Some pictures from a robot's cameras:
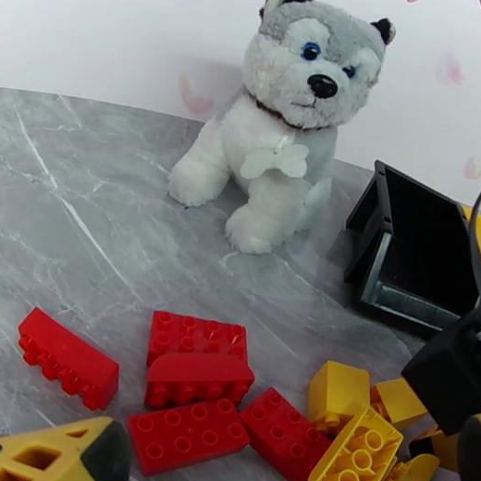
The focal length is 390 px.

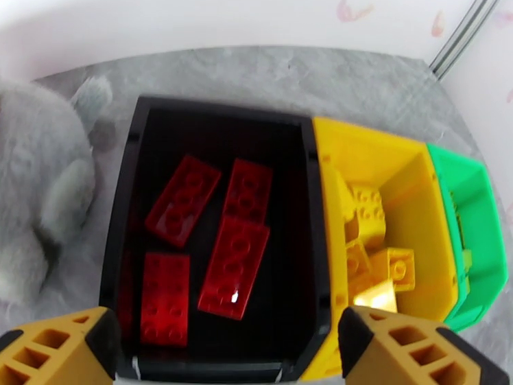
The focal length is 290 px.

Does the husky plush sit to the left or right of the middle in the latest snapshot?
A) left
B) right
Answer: A)
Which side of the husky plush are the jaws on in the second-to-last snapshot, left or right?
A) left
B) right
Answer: A)
